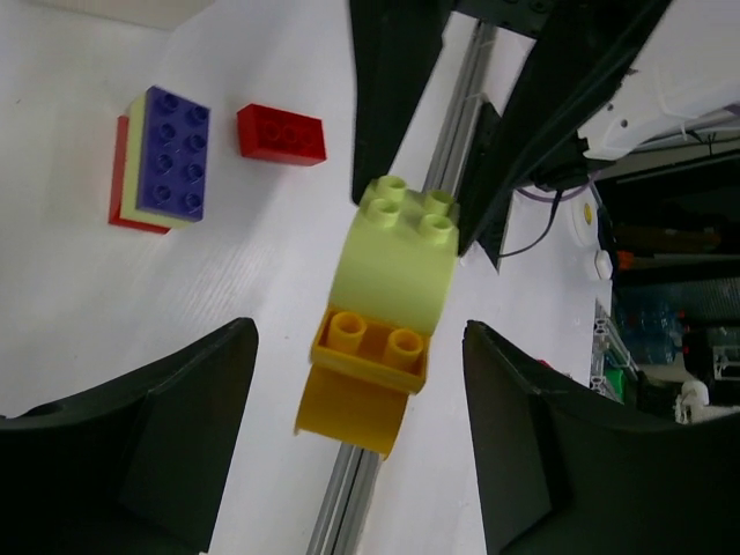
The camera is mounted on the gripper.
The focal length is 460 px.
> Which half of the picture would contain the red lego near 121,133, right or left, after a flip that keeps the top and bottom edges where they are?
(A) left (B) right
B
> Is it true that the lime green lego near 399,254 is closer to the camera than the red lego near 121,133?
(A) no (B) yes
B
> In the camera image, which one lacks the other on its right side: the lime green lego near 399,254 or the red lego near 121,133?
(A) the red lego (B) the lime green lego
B
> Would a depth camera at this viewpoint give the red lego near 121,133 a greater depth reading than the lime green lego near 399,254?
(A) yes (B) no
A
